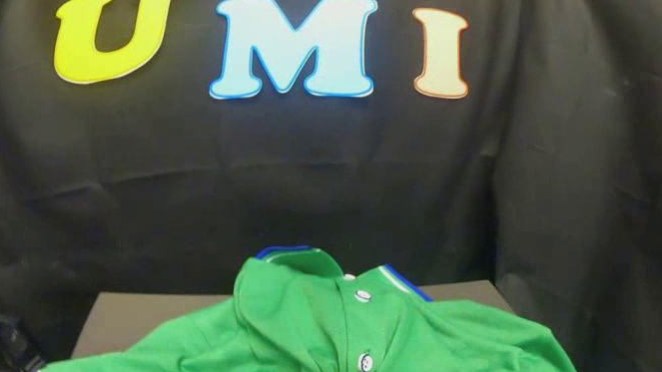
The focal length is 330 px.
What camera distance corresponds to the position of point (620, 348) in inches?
18.24

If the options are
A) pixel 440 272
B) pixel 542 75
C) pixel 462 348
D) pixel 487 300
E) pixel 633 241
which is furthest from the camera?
pixel 440 272

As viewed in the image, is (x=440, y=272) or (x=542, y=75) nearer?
(x=542, y=75)

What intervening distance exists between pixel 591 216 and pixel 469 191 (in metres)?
0.35

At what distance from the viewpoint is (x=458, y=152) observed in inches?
32.41

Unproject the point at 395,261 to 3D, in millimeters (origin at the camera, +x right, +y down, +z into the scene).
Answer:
(183, 241, 883)

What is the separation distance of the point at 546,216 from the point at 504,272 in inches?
8.97

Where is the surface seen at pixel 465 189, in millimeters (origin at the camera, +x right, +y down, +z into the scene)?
(374, 1, 864)

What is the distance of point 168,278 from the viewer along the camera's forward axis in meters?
0.71

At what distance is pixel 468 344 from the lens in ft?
0.55

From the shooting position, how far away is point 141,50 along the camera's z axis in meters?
0.57

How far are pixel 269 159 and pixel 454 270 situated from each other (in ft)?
2.27

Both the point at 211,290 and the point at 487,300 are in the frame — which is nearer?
the point at 487,300

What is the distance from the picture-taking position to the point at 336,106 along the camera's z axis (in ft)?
2.33

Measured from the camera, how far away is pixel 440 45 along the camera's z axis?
0.72 meters

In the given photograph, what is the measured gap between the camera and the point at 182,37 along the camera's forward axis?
0.59m

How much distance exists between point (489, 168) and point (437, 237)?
28.0 cm

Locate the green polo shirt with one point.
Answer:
(344, 359)
